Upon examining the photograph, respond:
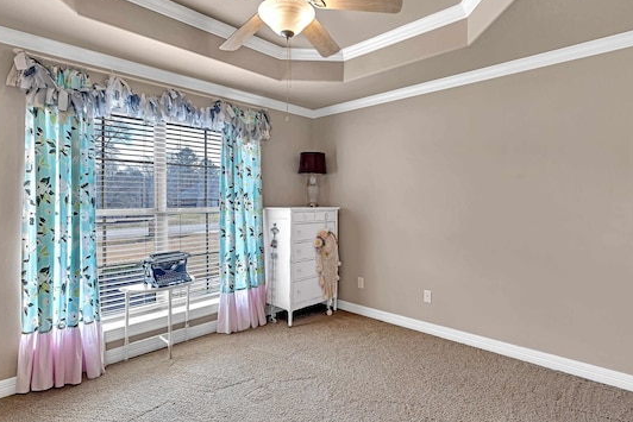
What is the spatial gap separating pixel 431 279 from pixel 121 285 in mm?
2718

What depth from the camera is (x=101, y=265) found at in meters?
3.04

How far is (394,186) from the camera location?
383 centimetres

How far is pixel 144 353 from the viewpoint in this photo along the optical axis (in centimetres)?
320

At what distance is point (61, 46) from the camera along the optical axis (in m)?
2.67

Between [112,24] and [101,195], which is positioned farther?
[101,195]

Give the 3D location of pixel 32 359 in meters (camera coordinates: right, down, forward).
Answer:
(-1.87, 0.98, 2.59)

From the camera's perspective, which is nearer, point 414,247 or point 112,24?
point 112,24

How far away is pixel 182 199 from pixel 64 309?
124 cm

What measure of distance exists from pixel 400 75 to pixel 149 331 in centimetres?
310

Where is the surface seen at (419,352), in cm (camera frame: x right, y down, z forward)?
(87, 118, 316)

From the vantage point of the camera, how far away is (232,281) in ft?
12.0

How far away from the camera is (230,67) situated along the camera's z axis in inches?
121

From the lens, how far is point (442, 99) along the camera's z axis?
341cm

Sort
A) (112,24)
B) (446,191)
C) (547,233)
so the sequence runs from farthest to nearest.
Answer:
(446,191) → (547,233) → (112,24)

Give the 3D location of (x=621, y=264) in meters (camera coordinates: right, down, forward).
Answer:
(2.09, 0.36, 2.51)

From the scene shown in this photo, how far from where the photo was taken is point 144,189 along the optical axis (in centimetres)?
326

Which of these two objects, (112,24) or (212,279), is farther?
(212,279)

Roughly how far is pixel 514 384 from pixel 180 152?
3263 mm

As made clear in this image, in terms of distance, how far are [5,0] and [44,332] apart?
2.05 m

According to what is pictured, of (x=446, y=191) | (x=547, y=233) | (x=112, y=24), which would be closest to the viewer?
(x=112, y=24)

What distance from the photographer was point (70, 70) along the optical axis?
2.70 m

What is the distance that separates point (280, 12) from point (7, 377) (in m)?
2.86
